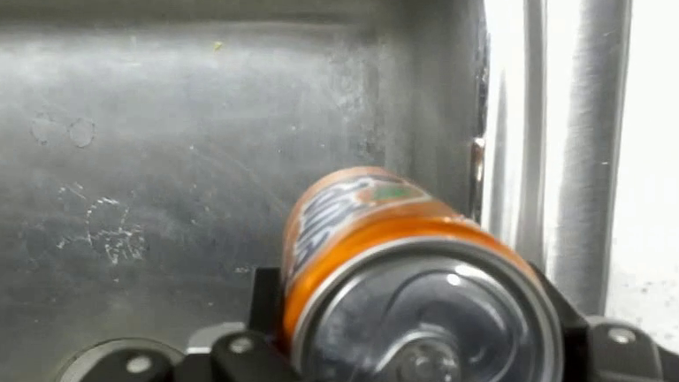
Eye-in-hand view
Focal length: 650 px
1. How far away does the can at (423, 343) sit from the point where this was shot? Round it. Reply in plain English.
The can at (423, 343) sits about 0.13 metres away.
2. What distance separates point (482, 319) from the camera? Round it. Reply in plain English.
Maybe 0.13 metres.
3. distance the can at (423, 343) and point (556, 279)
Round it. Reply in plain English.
Best guess: 0.15 metres.
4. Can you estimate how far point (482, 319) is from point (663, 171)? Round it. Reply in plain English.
It's about 0.18 metres.
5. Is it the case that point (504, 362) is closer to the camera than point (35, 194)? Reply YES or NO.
YES
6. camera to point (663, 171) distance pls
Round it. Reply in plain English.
Somewhere near 0.28 metres.
